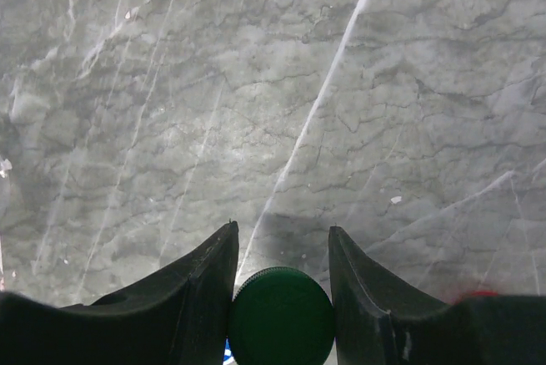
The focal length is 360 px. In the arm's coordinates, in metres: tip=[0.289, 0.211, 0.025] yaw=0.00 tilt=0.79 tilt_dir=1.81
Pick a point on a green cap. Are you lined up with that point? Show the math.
Green cap: pixel (282, 318)
Spot straight below the gripper: (293, 225)
Error right in the image ≈ 0.009 m, after correcting for the viewing angle (in raw pixels, the point is left of the landing spot)
Error up in the image ≈ -0.020 m
Image right, in the arm's axes = (cos(yaw), sin(yaw)) = (cos(0.00), sin(0.00)) = (1.000, 0.000)
Image up, in the arm's axes = (-sin(yaw), cos(yaw)) = (0.000, 1.000)
Move = error right · image right + error up · image up = 0.009 · (1.000, 0.000) + (-0.020) · (0.000, 1.000) = (0.009, -0.020) m
Target = tip + move = (0.289, 0.211) + (0.009, -0.020) = (0.298, 0.191) m
Distance to move = √(0.009² + (-0.020)²) = 0.022 m
Lined up (within 0.02 m)? 0.022 ≥ 0.02, so no
